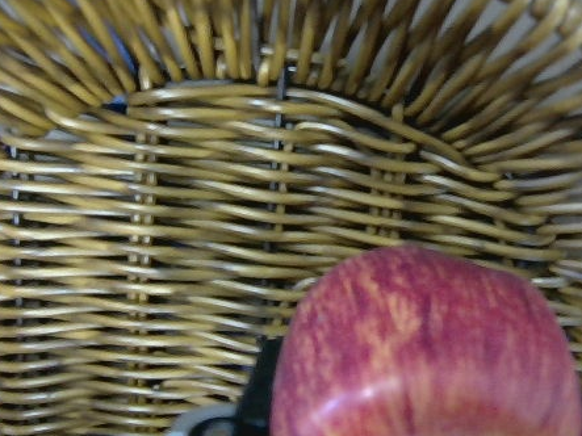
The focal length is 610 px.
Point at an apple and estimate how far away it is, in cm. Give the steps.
Pixel: (425, 376)
Edge pixels: (277, 367), (573, 367)
Apparent size = 573 - 277 = 296 px
Physical size ~ 5.2 cm
Depth = focal length * physical size / apparent size = 610 * 5.2 / 296 = 10.7 cm
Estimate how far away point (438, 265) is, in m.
0.114
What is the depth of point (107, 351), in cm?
16.4
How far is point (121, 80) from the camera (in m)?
0.148
